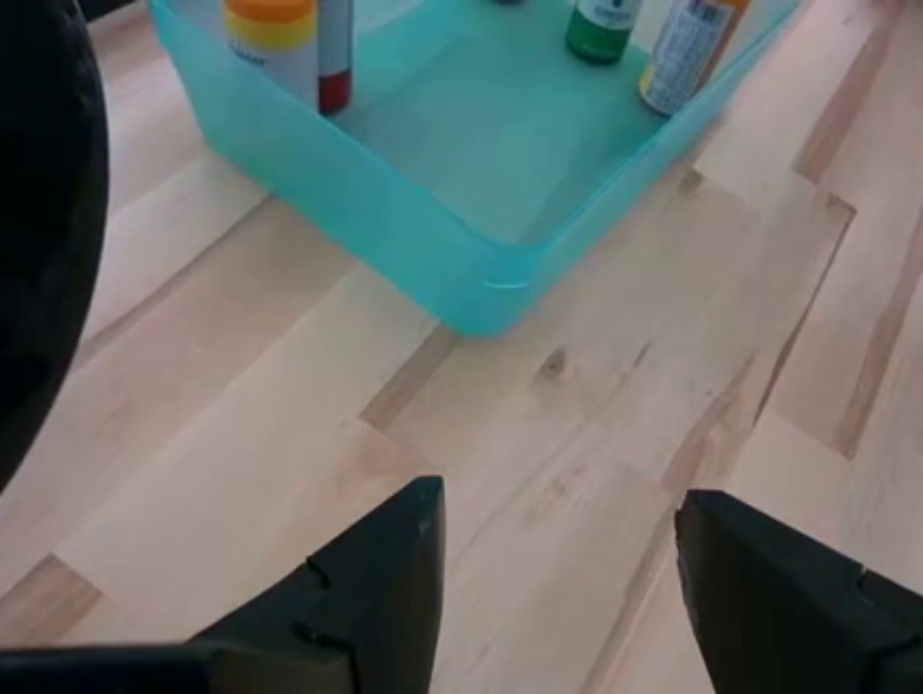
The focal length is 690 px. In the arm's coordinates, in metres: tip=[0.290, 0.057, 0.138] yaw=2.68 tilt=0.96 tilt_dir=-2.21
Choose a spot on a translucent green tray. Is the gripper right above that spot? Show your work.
Translucent green tray: at (496, 147)
Where the gripper would land: (438, 679)
Gap right in the image ≈ 0.013 m
Gap up in the image ≈ 0.243 m
Image right, in the arm's axes = (cos(yaw), sin(yaw)) = (cos(2.68), sin(2.68)) = (-0.895, 0.445)
Image up, in the arm's axes = (-sin(yaw), cos(yaw)) = (-0.445, -0.895)
Move = gap right × image right + gap up × image up = 0.013 × (-0.895, 0.445) + 0.243 × (-0.445, -0.895) = (-0.120, -0.212) m
Target = tip + move = (0.290, 0.057) + (-0.120, -0.212) = (0.170, -0.155) m
Length of the move = √((-0.120)² + (-0.212)²) = 0.244 m
Lined up (within 0.02 m)? 0.244 ≥ 0.02, so no
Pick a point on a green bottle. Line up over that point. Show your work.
Green bottle: at (600, 39)
Where the gripper would land: (438, 679)
Gap right in the image ≈ 0.065 m
Gap up in the image ≈ 0.323 m
Image right, in the arm's axes = (cos(yaw), sin(yaw)) = (cos(2.68), sin(2.68)) = (-0.895, 0.445)
Image up, in the arm's axes = (-sin(yaw), cos(yaw)) = (-0.445, -0.895)
Move = gap right × image right + gap up × image up = 0.065 × (-0.895, 0.445) + 0.323 × (-0.445, -0.895) = (-0.202, -0.260) m
Target = tip + move = (0.290, 0.057) + (-0.202, -0.260) = (0.088, -0.203) m
Length of the move = √((-0.202)² + (-0.260)²) = 0.329 m
Lined up before moving (within 0.02 m)? 0.329 ≥ 0.02, so no
